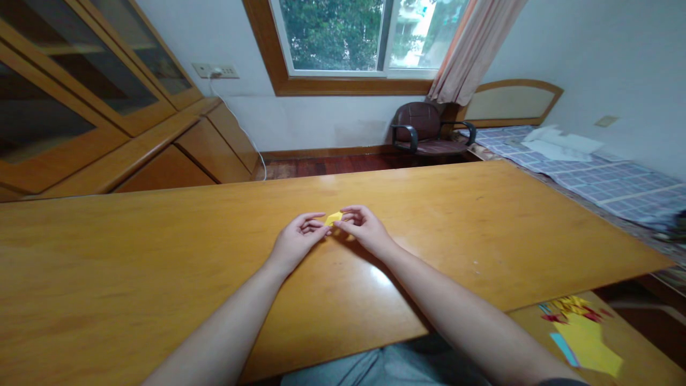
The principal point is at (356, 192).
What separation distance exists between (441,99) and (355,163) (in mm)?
1028

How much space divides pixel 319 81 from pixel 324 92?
0.297ft

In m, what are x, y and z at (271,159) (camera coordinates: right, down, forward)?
(-0.899, -0.467, 1.772)

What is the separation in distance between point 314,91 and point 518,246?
169.8 cm

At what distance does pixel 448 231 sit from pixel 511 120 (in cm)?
213.1

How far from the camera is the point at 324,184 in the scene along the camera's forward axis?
19.69 inches

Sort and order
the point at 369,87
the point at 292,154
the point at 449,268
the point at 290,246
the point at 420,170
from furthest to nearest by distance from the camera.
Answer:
the point at 292,154
the point at 369,87
the point at 420,170
the point at 449,268
the point at 290,246

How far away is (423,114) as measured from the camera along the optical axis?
1.49m

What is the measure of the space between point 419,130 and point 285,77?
118.5 cm

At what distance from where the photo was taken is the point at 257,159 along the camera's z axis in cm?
160.0

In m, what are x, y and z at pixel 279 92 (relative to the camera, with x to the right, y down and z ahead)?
(-0.586, -1.009, 1.264)

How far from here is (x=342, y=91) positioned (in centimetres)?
135.2

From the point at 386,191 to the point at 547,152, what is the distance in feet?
5.46

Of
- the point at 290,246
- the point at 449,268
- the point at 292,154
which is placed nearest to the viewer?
the point at 290,246

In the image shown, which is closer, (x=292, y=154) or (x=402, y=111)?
(x=402, y=111)

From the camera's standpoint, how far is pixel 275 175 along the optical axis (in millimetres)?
1617

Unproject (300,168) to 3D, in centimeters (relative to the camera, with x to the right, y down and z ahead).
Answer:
(-57.2, -32.7, 169.3)

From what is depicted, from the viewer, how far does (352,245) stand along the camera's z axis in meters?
0.36

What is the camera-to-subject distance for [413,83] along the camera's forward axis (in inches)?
52.76

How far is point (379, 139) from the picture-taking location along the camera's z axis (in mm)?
1778

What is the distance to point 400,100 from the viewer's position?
1483 mm

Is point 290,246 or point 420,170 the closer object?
point 290,246
